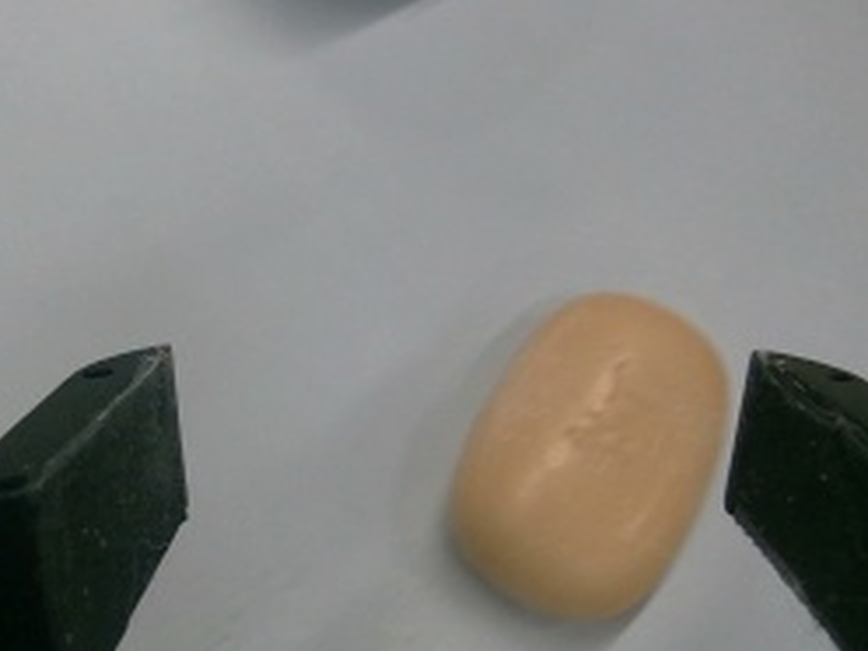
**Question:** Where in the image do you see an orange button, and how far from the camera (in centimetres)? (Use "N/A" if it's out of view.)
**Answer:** N/A

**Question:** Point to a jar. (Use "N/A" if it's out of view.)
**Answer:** N/A

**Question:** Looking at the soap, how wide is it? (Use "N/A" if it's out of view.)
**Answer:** 6 cm.

